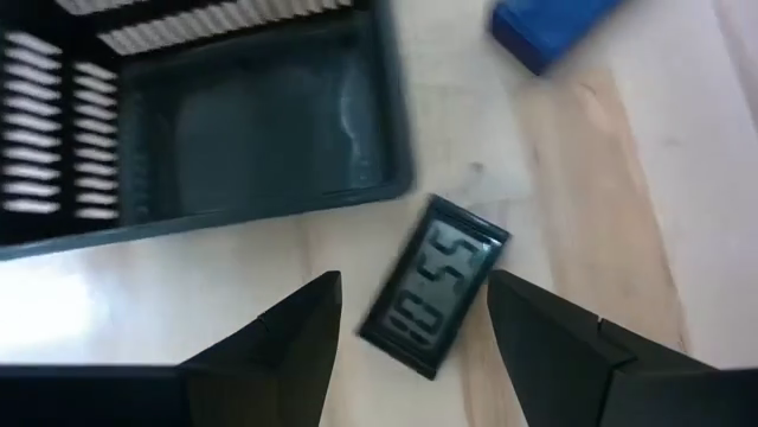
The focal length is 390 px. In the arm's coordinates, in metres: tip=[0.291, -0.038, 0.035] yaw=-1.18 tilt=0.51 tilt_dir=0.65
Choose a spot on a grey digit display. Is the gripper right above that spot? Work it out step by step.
Grey digit display: at (432, 288)
Spot straight below the gripper: (424, 281)
Gap right in the image ≈ 0.003 m
Gap up in the image ≈ -0.002 m
Image right, in the arm's axes = (cos(yaw), sin(yaw)) = (cos(-1.18), sin(-1.18)) = (0.381, -0.925)
Image up, in the arm's axes = (-sin(yaw), cos(yaw)) = (0.925, 0.381)
Move = gap right * image right + gap up * image up = 0.003 * (0.381, -0.925) + (-0.002) * (0.925, 0.381) = (-0.001, -0.004) m
Goal = tip + move = (0.291, -0.038) + (-0.001, -0.004) = (0.290, -0.042) m
Length of the move = sqrt((-0.001)^2 + (-0.004)^2) = 0.004 m
Lined up (within 0.02 m)? 0.004 < 0.02, so yes
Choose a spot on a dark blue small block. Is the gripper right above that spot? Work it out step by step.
Dark blue small block: at (547, 26)
Spot straight below the gripper: (424, 281)
Gap right in the image ≈ 0.050 m
Gap up in the image ≈ 0.097 m
Image right, in the arm's axes = (cos(yaw), sin(yaw)) = (cos(-1.18), sin(-1.18)) = (0.381, -0.925)
Image up, in the arm's axes = (-sin(yaw), cos(yaw)) = (0.925, 0.381)
Move = gap right * image right + gap up * image up = 0.050 * (0.381, -0.925) + 0.097 * (0.925, 0.381) = (0.109, -0.009) m
Goal = tip + move = (0.291, -0.038) + (0.109, -0.009) = (0.400, -0.047) m
Length of the move = sqrt(0.109^2 + (-0.009)^2) = 0.109 m
Lined up (within 0.02 m)? 0.109 >= 0.02, so no
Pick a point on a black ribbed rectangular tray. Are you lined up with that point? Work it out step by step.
Black ribbed rectangular tray: at (249, 131)
Spot straight below the gripper: (424, 281)
Gap right in the image ≈ -0.079 m
Gap up in the image ≈ 0.068 m
Image right, in the arm's axes = (cos(yaw), sin(yaw)) = (cos(-1.18), sin(-1.18)) = (0.381, -0.925)
Image up, in the arm's axes = (-sin(yaw), cos(yaw)) = (0.925, 0.381)
Move = gap right * image right + gap up * image up = -0.079 * (0.381, -0.925) + 0.068 * (0.925, 0.381) = (0.033, 0.099) m
Goal = tip + move = (0.291, -0.038) + (0.033, 0.099) = (0.324, 0.061) m
Length of the move = sqrt(0.033^2 + 0.099^2) = 0.104 m
Lined up (within 0.02 m)? 0.104 >= 0.02, so no
